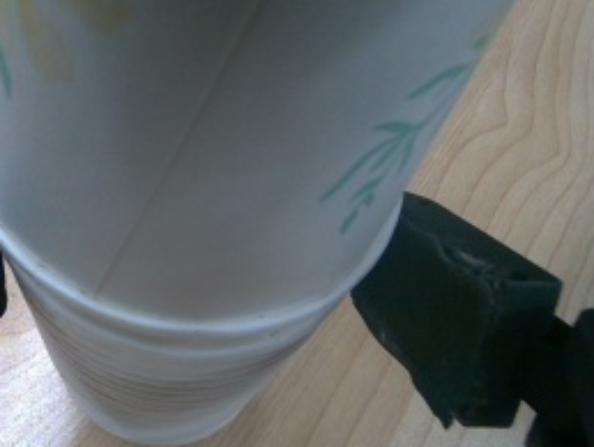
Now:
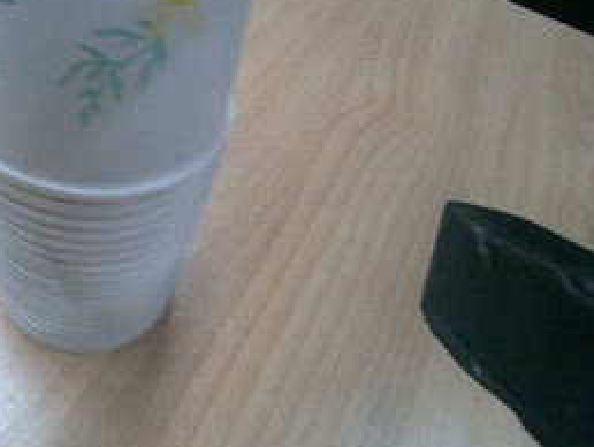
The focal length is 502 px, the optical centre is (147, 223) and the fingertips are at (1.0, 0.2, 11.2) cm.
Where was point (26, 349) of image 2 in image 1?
[93, 437]
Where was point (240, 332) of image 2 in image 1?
[344, 426]
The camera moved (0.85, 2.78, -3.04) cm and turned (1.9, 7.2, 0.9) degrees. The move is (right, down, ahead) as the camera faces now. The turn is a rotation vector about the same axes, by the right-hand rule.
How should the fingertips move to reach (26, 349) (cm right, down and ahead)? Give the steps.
Match in image 1: (93, 437)
Lens distortion: small
Without the rotation = (93, 437) rotated by (-1.9, -7.2, -0.9) degrees = (30, 463)
Parallax in y = 463 − 349 = 114 px
Pixels from centre = 463 − 223 = 240 px
Depth = (focal length × move down − pixels from centre × move ahead) ÷ parallax = (502 × 2.78 − 240 × (-3.04)) ÷ 114 = (1395.56 − (-729.6)) ÷ 114 = 2125.16 ÷ 114 = 18.6 cm
Right of the camera = (x − centre x) × depth ÷ focal length = (26 − 147) × 18.6 ÷ 502 = -4.5 cm
Down from the camera = (y − centre y) × depth ÷ focal length = (349 − 223) × 18.6 ÷ 502 = 4.7 cm
From the fingertips = (right, down, depth) − fingertips = (-4.5, 4.7, 18.6) − (1.0, 0.2, 11.2) = (-5.5, 4.5, 7.4) cm
If I closed now, would that point be between the fingertips? no
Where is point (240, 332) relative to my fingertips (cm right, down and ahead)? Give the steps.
Match in image 1: (344, 426)
Lens distortion: small
Without the rotation = (344, 426) rotated by (-1.9, -7.2, -0.9) degrees = (280, 434)
Parallax in y = 434 − 332 = 102 px
Pixels from centre = 434 − 223 = 211 px
Depth = (focal length × move down − pixels from centre × move ahead) ÷ parallax = (502 × 2.78 − 211 × (-3.04)) ÷ 102 = (1395.56 − (-641.44)) ÷ 102 = 2037 ÷ 102 = 20.0 cm
Right of the camera = (x − centre x) × depth ÷ focal length = (240 − 147) × 20.0 ÷ 502 = 3.7 cm
Down from the camera = (y − centre y) × depth ÷ focal length = (332 − 223) × 20.0 ÷ 502 = 4.3 cm
From the fingertips = (right, down, depth) − fingertips = (3.7, 4.3, 20.0) − (1.0, 0.2, 11.2) = (2.7, 4.1, 8.8) cm
If I closed now, would that point be between the fingertips? no
